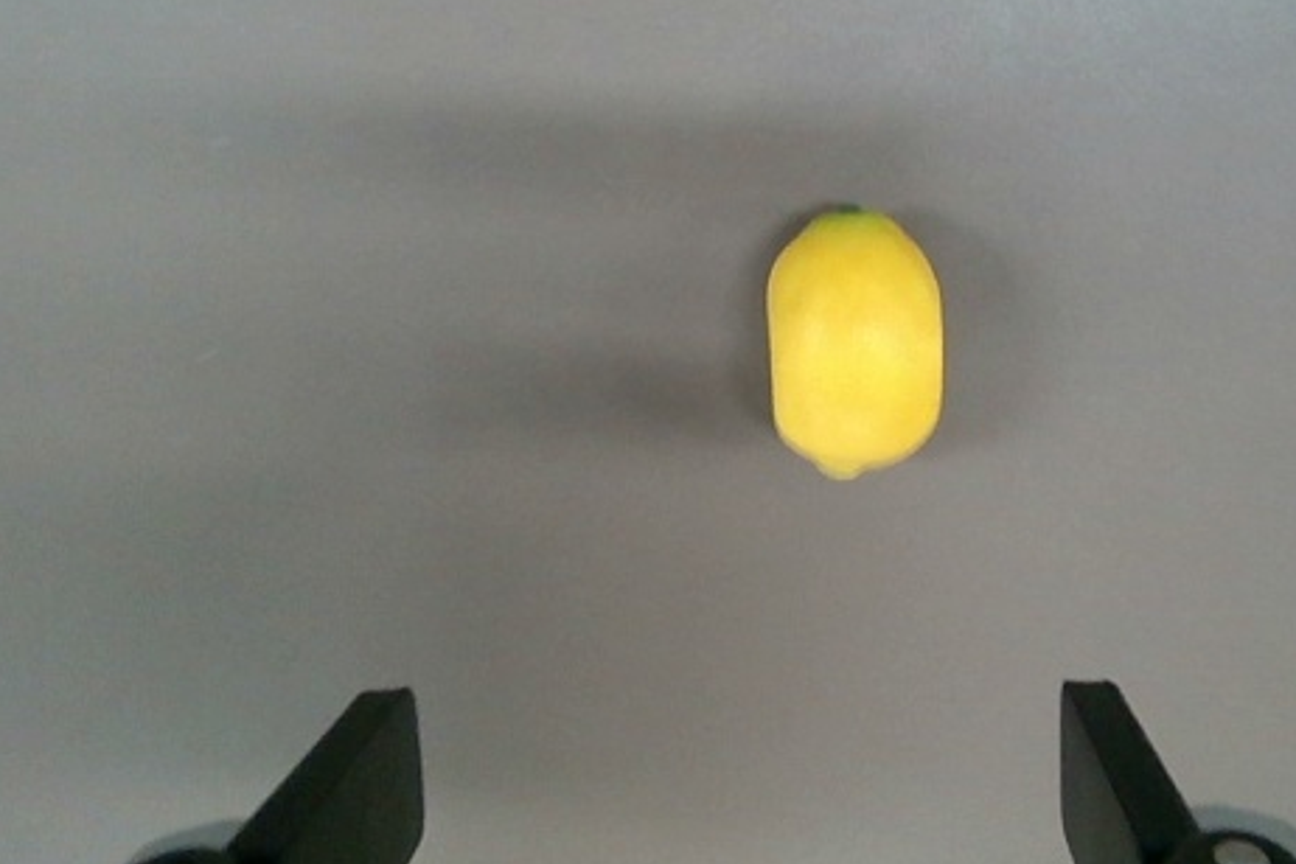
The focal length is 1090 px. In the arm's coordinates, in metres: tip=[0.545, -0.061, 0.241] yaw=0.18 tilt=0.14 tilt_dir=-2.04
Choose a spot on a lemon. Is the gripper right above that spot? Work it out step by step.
Lemon: pixel (851, 287)
Going straight down, the gripper lands at: (821, 367)
Offset right in the picture ≈ 0.010 m
Offset up in the picture ≈ 0.025 m
Picture right, in the arm's axes = (cos(yaw), sin(yaw)) = (cos(0.18), sin(0.18)) = (0.984, 0.179)
Picture up, in the arm's axes = (-sin(yaw), cos(yaw)) = (-0.179, 0.984)
Move = offset right × picture right + offset up × picture up = 0.010 × (0.984, 0.179) + 0.025 × (-0.179, 0.984) = (0.005, 0.026) m
New position = tip + move = (0.545, -0.061) + (0.005, 0.026) = (0.550, -0.035) m
Length of the move = √(0.005² + 0.026²) = 0.026 m
Lined up (within 0.02 m)? 0.026 ≥ 0.02, so no
